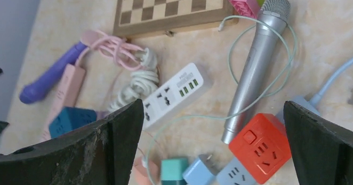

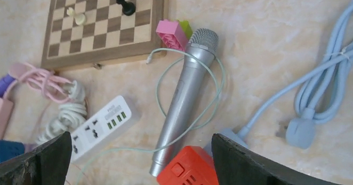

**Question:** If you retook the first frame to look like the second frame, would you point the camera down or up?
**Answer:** up

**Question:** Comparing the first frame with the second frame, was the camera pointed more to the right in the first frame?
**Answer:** no

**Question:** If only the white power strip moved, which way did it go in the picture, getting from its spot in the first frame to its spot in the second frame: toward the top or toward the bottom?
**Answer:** toward the bottom

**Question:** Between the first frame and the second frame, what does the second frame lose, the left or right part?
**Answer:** left

